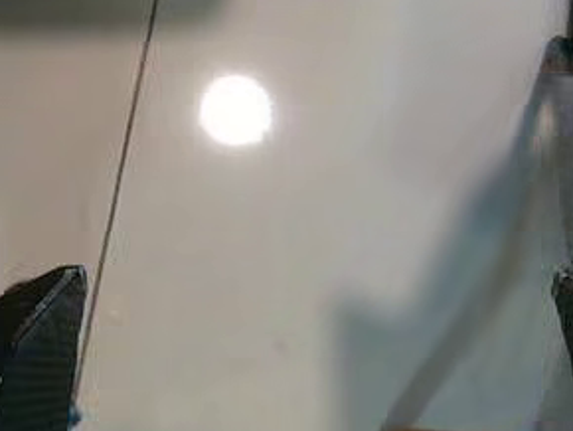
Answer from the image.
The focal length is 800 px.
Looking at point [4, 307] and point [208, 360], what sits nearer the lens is point [4, 307].
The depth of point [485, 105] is 0.661 metres.
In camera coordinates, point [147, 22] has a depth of 0.650 metres.
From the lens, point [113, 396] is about 0.618 metres away.
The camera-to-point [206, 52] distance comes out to 0.648 metres.
